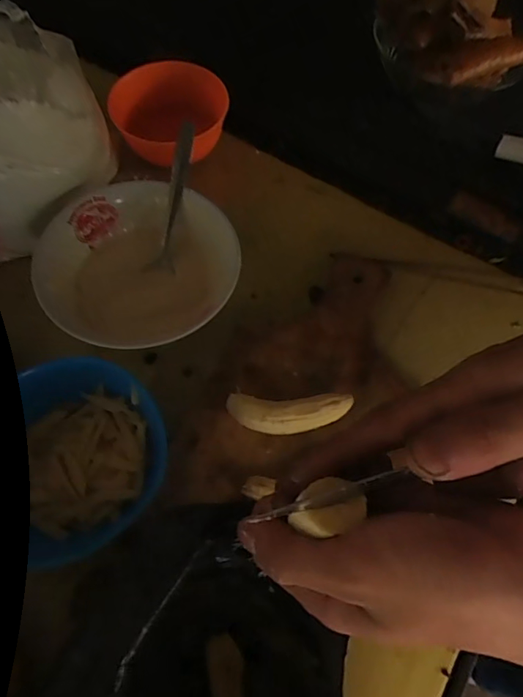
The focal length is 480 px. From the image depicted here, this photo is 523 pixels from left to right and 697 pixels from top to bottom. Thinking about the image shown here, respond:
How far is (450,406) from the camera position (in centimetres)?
17.7

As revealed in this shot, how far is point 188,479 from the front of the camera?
1.140 feet

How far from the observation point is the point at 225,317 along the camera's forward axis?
41.1 cm

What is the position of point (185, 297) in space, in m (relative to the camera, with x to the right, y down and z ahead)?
(-0.063, -0.042, 0.399)

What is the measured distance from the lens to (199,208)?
1.339 feet

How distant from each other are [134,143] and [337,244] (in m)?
0.22

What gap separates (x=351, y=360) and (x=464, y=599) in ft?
0.82

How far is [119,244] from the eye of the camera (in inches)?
16.93

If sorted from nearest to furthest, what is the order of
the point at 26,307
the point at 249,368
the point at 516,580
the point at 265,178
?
the point at 516,580 < the point at 249,368 < the point at 26,307 < the point at 265,178

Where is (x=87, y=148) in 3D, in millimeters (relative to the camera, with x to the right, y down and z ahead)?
(-149, -171, 413)

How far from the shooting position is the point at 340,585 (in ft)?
0.56

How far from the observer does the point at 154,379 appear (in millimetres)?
402

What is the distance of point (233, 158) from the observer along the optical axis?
512mm

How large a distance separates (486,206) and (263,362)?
0.888ft

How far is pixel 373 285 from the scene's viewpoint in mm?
437

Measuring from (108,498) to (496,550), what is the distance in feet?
0.82

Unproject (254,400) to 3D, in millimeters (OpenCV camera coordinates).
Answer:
(-5, 39, 359)

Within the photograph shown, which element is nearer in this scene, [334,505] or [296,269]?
[334,505]

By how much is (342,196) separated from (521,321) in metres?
0.21

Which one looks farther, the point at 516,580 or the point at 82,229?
the point at 82,229

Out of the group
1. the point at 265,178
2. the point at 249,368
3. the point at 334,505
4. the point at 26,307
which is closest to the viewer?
the point at 334,505

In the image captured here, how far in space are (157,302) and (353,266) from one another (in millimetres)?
184

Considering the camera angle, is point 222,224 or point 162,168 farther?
point 162,168
